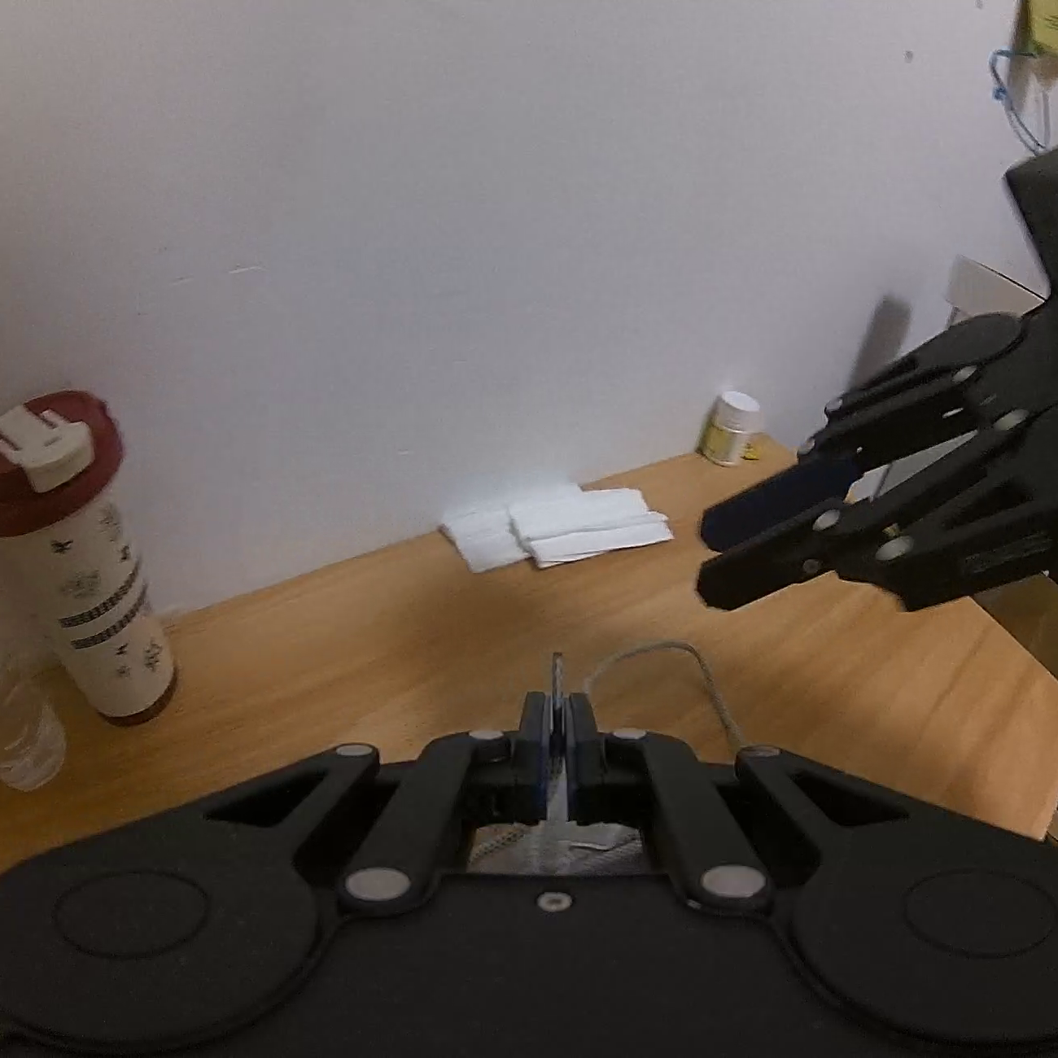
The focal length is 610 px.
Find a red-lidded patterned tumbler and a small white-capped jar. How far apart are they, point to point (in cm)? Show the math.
Red-lidded patterned tumbler: at (74, 562), depth ≈ 21.8 cm
Small white-capped jar: at (733, 428), depth ≈ 58.7 cm
Offset in the image plane ≈ 42.3 cm
Depth offset = 58.7 - 21.8 = 36.9 cm
Straight-line distance = sqrt(offset in the image plane^2 + depth offset^2) = sqrt(42.3^2 + 36.9^2) = 56.1 cm
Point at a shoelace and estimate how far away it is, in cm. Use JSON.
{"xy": [709, 680], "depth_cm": 40.2}
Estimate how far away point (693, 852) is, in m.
0.062
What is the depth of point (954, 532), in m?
0.123
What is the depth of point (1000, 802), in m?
0.343
